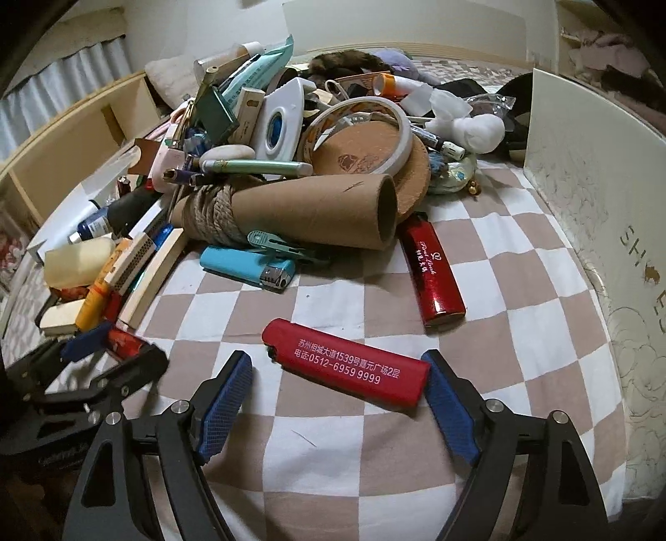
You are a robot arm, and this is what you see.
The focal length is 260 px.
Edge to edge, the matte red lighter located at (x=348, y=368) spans 22 mm.
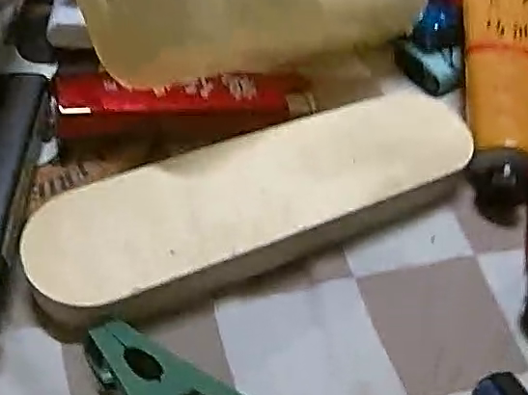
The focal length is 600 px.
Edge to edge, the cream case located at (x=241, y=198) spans 35 mm.
